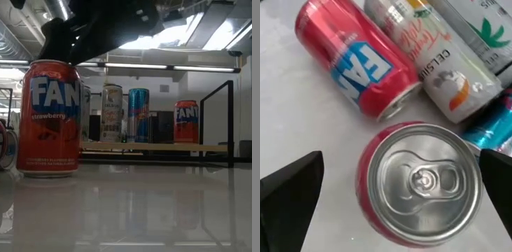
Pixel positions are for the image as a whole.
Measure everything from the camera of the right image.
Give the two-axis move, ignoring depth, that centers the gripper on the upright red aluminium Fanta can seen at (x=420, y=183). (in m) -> I'd say 0.009 meters to the right and 0.008 meters down.
